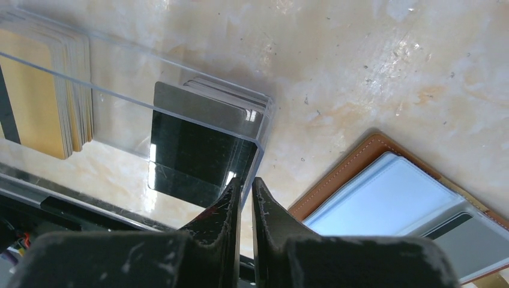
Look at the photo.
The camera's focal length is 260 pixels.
Straight-line range from the fingertips to the brown card holder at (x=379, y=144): 93 millimeters.
